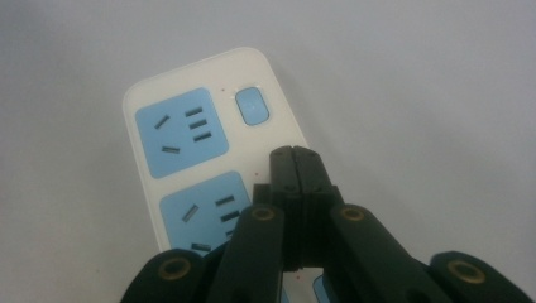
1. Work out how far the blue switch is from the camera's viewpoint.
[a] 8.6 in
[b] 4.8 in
[b] 4.8 in
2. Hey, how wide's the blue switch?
0.4 in
